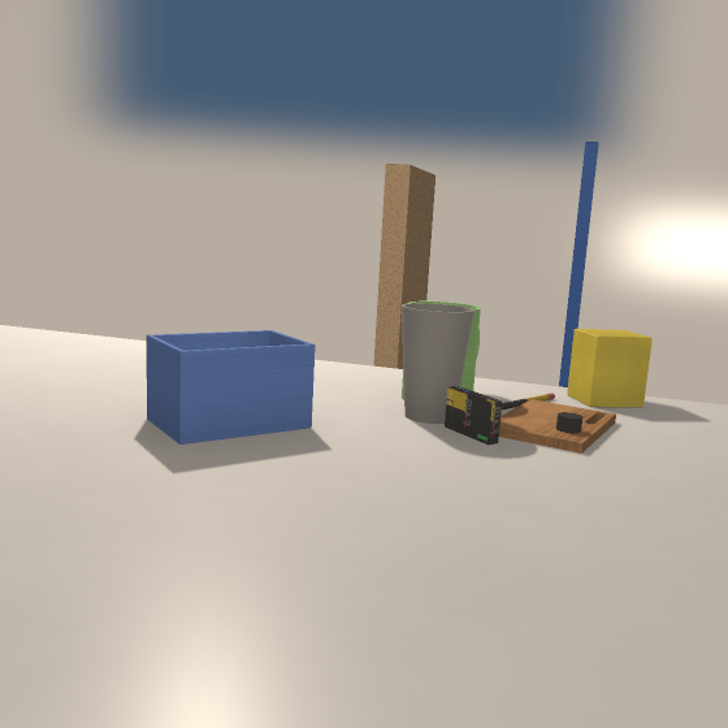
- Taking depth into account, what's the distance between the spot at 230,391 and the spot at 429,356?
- around 0.183 m
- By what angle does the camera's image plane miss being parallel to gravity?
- around 11 degrees
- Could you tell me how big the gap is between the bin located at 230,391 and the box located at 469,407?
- around 0.122 m
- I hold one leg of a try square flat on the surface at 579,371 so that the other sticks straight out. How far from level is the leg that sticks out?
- around 0 degrees
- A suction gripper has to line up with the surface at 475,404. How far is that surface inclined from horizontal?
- around 89 degrees
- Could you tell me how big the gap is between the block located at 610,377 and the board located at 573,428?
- around 0.047 m
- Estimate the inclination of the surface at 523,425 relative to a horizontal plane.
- around 2 degrees
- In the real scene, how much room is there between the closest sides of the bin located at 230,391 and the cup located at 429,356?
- around 0.093 m
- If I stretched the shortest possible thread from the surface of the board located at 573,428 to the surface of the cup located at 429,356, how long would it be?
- around 0.039 m
